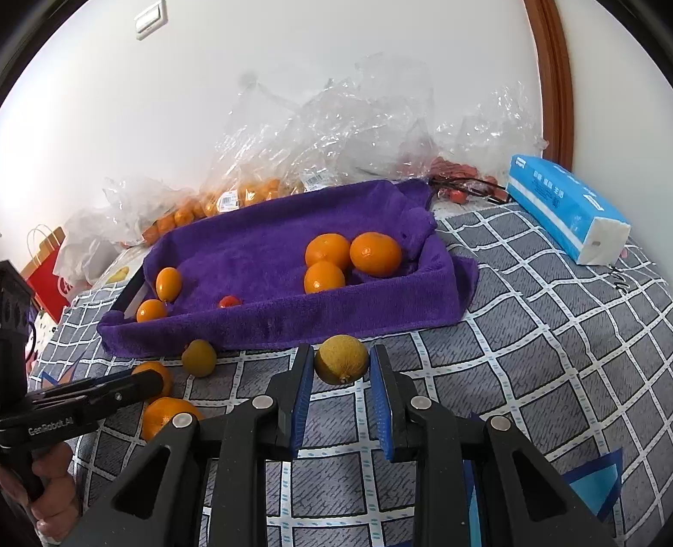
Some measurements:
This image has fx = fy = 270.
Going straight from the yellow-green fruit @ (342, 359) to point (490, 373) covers 0.092 m.
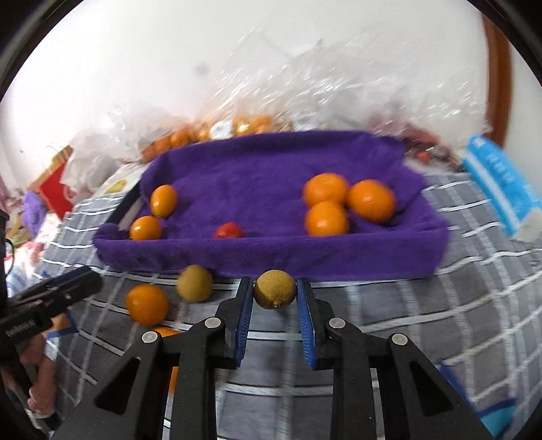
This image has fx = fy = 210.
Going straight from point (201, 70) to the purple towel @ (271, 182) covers 0.365 m.
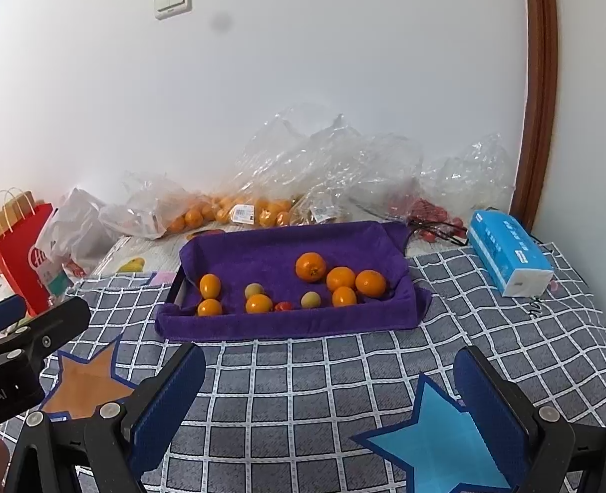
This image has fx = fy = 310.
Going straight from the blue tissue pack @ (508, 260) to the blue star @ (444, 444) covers 0.266 m.
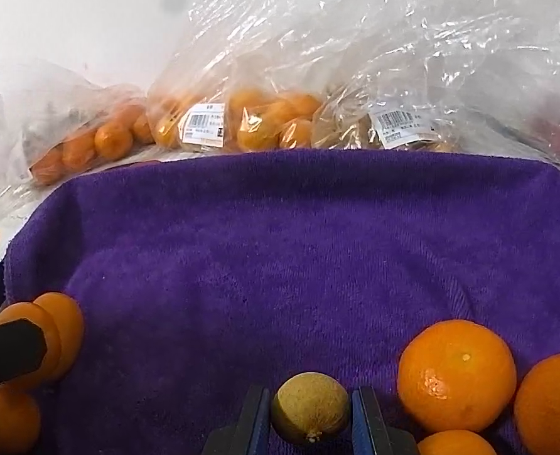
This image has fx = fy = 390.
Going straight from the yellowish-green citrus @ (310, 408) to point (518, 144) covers 0.228 m.
